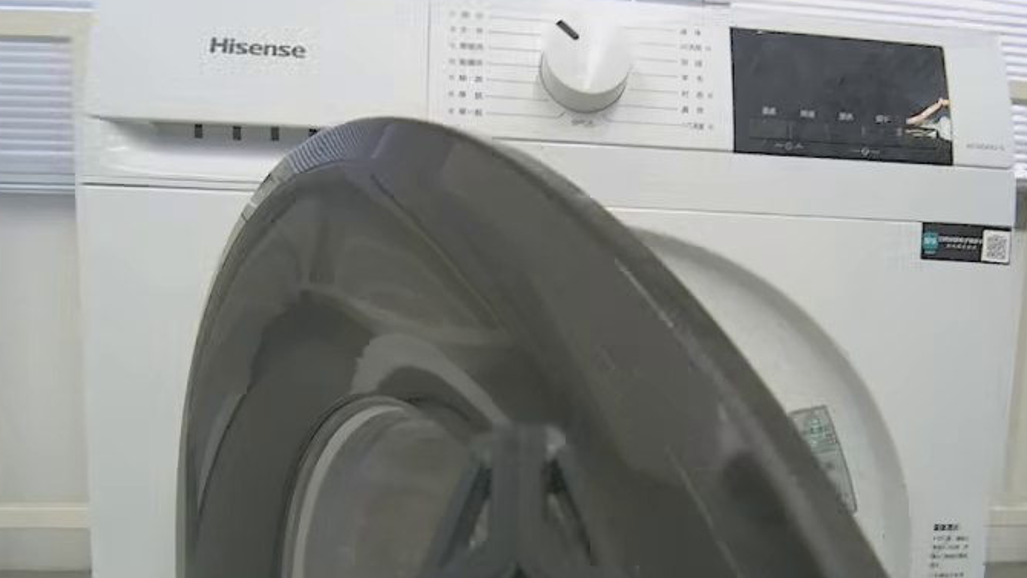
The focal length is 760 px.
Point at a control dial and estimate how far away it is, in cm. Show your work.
Pixel: (584, 54)
Edge pixels: (577, 111), (593, 22)
Span in pixels = √((593 − 577)² + (111 − 22)²) = 90 px
Real span ≈ 5.3 cm
Distance from the camera = focal length × real span / span in pixels = 760 × 5.3 / 90 = 44.8 cm
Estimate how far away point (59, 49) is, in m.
1.070
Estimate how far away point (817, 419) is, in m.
0.490
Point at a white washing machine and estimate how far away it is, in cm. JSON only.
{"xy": [762, 135], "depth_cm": 45.8}
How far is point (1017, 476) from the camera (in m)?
1.336
